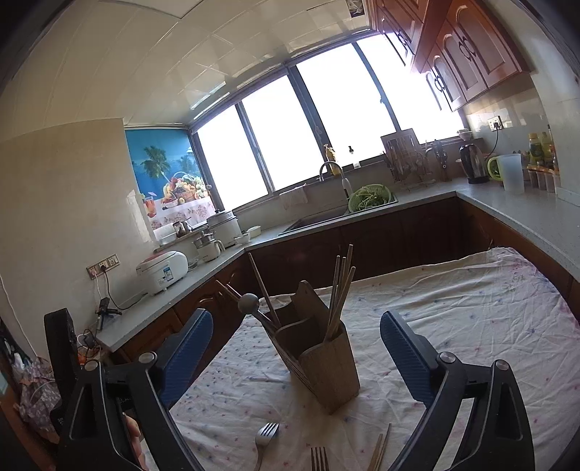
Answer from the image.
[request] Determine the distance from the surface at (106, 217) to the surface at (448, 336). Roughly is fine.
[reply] About 181 cm.
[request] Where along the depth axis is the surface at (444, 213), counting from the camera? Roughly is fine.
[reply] 101 cm.
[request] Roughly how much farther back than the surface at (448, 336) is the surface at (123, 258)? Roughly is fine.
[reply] 92 cm farther.
